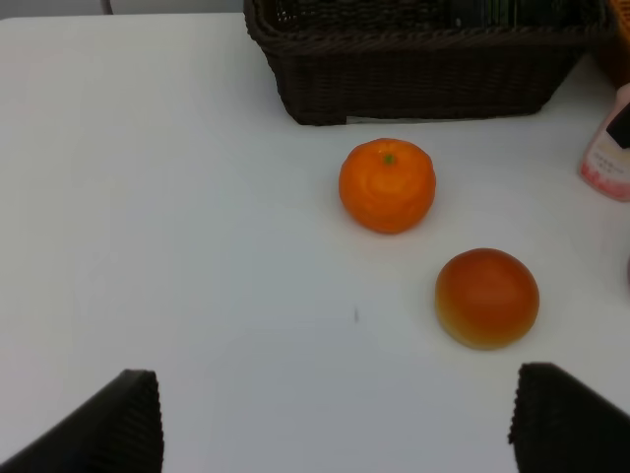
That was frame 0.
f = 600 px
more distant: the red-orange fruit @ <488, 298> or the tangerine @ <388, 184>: tangerine
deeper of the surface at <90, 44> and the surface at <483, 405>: surface at <90, 44>
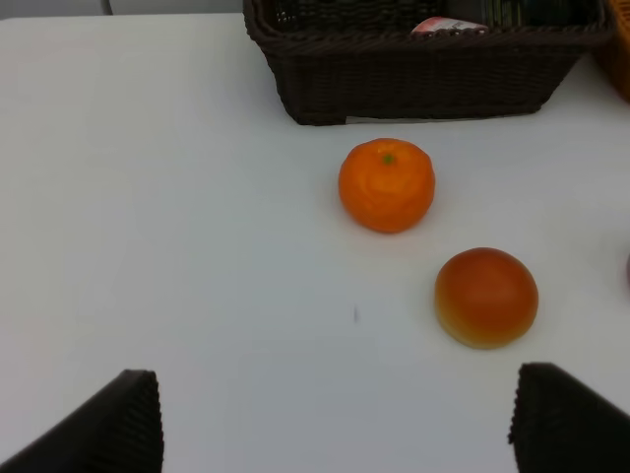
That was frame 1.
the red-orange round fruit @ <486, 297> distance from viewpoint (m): 0.36
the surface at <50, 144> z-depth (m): 0.48
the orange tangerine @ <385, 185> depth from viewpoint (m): 0.41
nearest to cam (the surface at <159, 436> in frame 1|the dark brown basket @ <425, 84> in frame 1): surface at <159, 436> in frame 1
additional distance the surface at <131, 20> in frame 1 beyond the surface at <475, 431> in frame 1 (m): 0.24
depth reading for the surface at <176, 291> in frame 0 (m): 0.40
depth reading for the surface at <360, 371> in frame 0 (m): 0.37
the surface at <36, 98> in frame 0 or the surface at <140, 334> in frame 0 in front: surface at <140, 334> in frame 0
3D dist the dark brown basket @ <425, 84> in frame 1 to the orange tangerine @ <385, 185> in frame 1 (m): 0.11
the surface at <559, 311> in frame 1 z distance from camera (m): 0.40
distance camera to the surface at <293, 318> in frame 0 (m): 0.39
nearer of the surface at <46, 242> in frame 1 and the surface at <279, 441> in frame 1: surface at <279, 441> in frame 1
